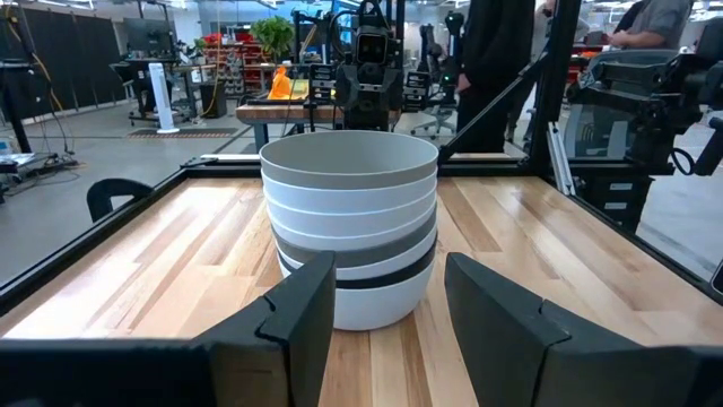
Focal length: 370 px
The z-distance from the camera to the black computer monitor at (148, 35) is 483 centimetres.
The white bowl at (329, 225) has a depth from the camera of 28 centimetres.
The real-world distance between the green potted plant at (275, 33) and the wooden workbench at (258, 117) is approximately 59 centimetres.
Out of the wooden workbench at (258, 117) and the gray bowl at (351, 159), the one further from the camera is the wooden workbench.
